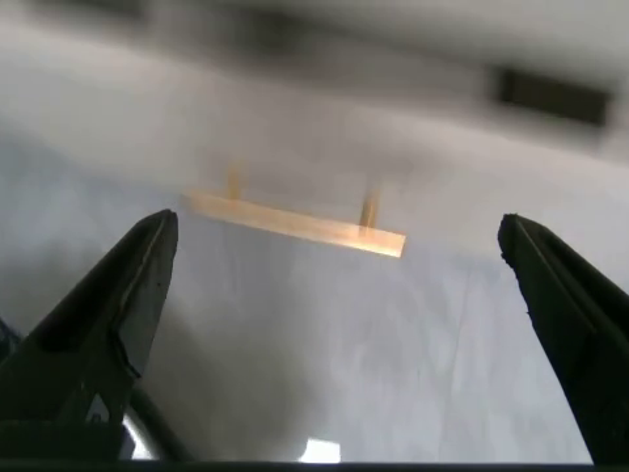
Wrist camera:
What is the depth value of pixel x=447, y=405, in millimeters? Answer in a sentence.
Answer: In this image, the depth of pixel x=447, y=405 is roughly 692 mm.
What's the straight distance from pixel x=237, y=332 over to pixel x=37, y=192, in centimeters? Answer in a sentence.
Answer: The straight-line distance between pixel x=237, y=332 and pixel x=37, y=192 is 37.4 cm.
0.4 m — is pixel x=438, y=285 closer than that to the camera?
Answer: Nope.
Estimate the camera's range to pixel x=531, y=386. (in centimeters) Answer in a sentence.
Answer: The distance between the lens and pixel x=531, y=386 is 68.8 cm.
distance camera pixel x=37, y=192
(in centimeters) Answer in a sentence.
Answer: The depth of pixel x=37, y=192 is 64.3 cm.
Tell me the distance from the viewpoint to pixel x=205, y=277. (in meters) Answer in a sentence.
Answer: Pixel x=205, y=277 appears at a camera distance of 0.671 m.
